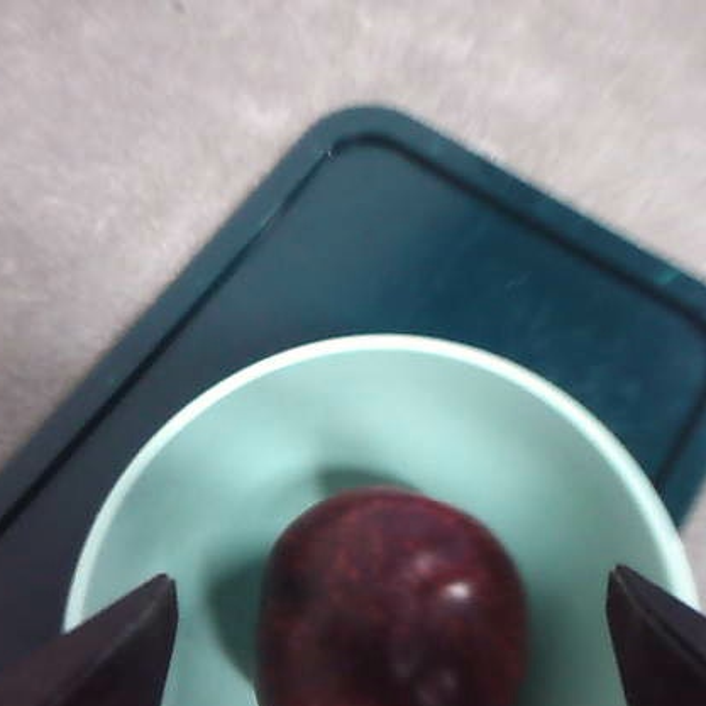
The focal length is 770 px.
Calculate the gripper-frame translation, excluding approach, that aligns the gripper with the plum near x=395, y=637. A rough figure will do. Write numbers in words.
one millimetre to the left / twenty-one millimetres down

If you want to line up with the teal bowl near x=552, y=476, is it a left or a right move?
right

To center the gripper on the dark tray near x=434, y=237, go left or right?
right

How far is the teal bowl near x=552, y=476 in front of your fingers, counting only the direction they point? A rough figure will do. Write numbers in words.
sixty-four millimetres

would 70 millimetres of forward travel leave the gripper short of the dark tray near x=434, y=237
yes

